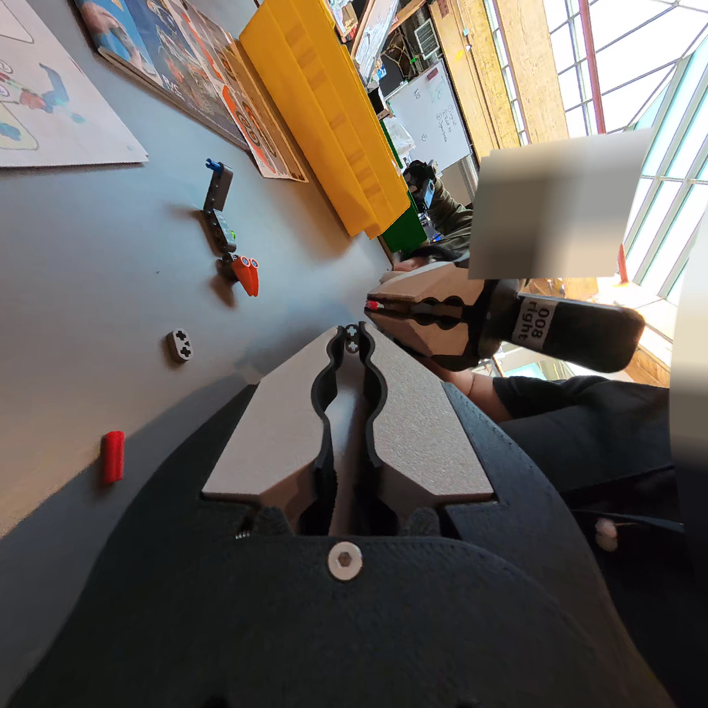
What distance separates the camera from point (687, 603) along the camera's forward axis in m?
0.187

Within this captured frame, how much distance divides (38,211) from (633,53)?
788.9 centimetres

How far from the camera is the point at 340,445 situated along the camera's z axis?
225mm

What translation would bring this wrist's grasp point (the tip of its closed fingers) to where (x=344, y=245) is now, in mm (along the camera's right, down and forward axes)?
(-14, -143, 279)

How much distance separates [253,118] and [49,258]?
28.6cm

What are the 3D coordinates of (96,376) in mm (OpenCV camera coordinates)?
(-91, 8, 104)

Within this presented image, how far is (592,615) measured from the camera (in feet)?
0.154

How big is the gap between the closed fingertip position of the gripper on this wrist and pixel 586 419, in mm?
316

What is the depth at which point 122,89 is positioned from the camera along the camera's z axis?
0.166 metres

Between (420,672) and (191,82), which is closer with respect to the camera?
(420,672)

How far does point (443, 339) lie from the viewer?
0.666 feet

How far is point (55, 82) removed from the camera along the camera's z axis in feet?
0.426

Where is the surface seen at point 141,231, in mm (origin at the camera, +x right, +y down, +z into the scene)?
(-102, -58, 142)

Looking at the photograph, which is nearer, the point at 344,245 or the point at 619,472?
the point at 619,472

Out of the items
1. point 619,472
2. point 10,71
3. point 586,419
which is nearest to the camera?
point 10,71

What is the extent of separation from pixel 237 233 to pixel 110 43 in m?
0.109

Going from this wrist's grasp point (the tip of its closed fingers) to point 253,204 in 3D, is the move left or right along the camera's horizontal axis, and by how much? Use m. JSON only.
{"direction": "left", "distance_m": 0.083}

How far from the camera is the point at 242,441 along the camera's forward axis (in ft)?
0.250

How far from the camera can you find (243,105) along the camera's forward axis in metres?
0.293

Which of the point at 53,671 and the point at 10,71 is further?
the point at 10,71

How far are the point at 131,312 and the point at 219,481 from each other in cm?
9.6

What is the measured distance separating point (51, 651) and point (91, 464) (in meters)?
0.064

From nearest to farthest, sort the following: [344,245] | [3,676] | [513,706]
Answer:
1. [513,706]
2. [3,676]
3. [344,245]

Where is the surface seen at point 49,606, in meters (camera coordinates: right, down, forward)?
(-0.078, 0.065, 0.076)

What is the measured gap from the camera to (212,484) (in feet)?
0.218

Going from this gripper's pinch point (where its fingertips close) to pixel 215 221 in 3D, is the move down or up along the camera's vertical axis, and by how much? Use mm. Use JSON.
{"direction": "up", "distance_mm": 69}

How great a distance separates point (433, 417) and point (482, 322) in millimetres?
169
